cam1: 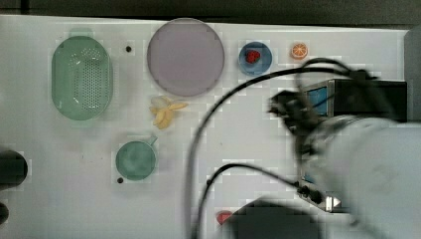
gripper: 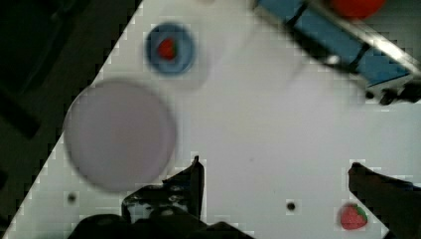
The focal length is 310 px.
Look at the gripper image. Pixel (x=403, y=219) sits 5 in from the camera.
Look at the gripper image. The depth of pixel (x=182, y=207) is 4 in.
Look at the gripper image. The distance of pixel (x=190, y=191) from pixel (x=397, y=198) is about 3 in.
